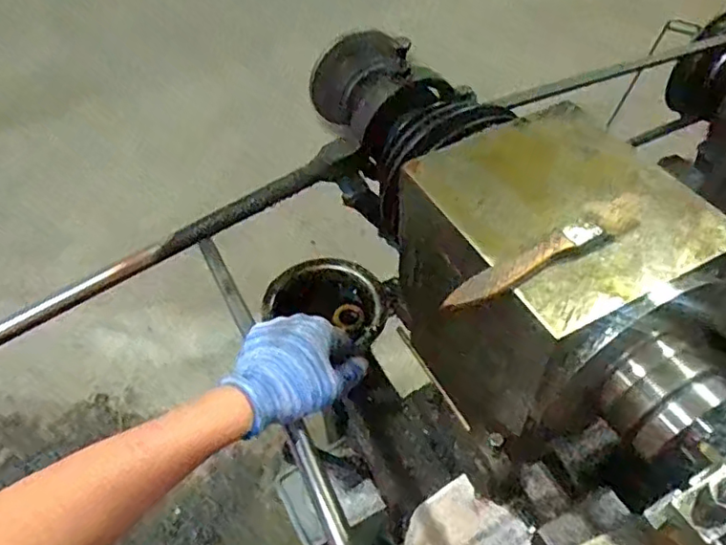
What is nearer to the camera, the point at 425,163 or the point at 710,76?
the point at 425,163

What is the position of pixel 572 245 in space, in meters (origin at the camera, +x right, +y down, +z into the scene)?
(0.128, -0.017, 0.365)

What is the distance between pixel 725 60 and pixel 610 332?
462 mm

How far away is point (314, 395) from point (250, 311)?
0.750 feet

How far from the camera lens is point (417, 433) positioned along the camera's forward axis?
2.070 ft

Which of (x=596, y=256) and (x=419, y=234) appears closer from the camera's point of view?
(x=596, y=256)

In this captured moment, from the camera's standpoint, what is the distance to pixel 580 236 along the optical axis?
366 mm

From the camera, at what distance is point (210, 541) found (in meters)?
1.291

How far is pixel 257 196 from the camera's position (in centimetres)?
54.4

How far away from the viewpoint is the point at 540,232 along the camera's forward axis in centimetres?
38.4

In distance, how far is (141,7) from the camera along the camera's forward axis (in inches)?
15.49

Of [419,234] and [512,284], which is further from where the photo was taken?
[419,234]

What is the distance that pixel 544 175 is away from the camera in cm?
41.4

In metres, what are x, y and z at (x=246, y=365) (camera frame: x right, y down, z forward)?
(-0.091, 0.073, 0.470)

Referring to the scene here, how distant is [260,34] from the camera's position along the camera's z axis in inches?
24.35

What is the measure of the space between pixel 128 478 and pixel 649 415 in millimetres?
328

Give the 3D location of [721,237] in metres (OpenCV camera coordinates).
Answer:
(0.223, -0.022, 0.373)

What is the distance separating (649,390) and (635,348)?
0.026m

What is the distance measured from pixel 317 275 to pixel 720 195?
42.2 cm

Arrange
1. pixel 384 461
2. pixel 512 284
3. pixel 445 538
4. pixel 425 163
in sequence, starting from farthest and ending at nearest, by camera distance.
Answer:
pixel 384 461 > pixel 445 538 > pixel 425 163 > pixel 512 284

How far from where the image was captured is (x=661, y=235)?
1.229 ft

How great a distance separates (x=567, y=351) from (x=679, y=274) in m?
0.083

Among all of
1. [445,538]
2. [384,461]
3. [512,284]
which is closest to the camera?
[512,284]
